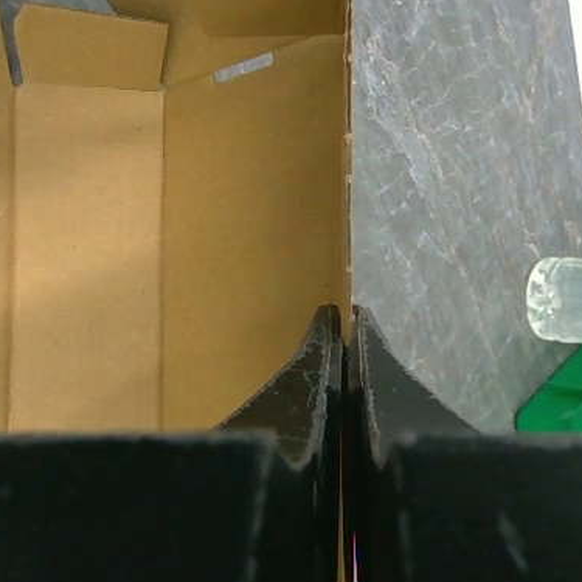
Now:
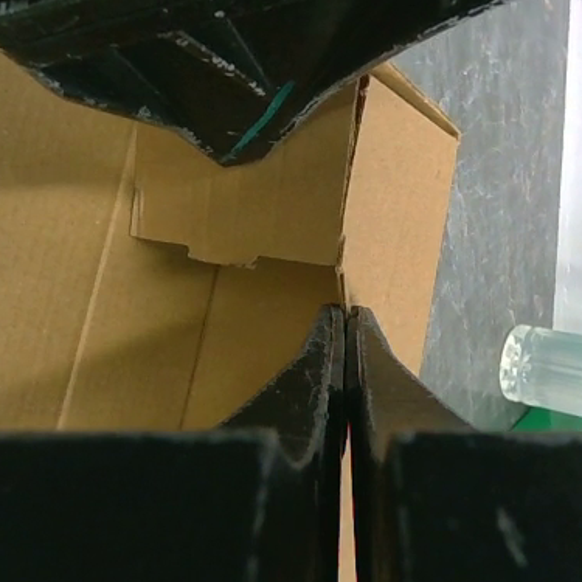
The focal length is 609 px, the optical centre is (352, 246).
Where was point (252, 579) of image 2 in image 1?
on the gripper
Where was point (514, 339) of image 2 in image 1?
[539, 274]
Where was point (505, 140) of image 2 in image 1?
[480, 63]
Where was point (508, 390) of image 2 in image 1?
[540, 329]
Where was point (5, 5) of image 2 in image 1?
moved
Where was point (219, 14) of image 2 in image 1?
moved
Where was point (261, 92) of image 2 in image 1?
moved
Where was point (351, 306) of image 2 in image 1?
on the gripper
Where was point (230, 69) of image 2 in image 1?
moved
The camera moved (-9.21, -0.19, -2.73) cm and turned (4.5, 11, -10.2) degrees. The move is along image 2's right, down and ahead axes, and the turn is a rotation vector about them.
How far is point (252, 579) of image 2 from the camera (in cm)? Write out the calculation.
Same point in image 1: it moves with the camera, so can't triangulate
Estimated depth ≈ 3.1 cm
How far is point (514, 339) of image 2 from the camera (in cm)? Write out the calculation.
Same point in image 1: (539, 274)
Lens distortion: small
Corrected for the turn = (539, 274) rotated by (-4.5, -11, 10.2) degrees = (407, 342)
Shift in x = 407 − 514 = -107 px
Pixels from centre = 407 − 352 = 55 px
Depth = (focal length × move right − pixels from centre × move ahead) ÷ shift = (609 × (-9.21) − 55 × (-2.73)) ÷ (-107) = (-5608.89 − (-150.15)) ÷ (-107) = -5458.74 ÷ (-107) = 51.0 cm
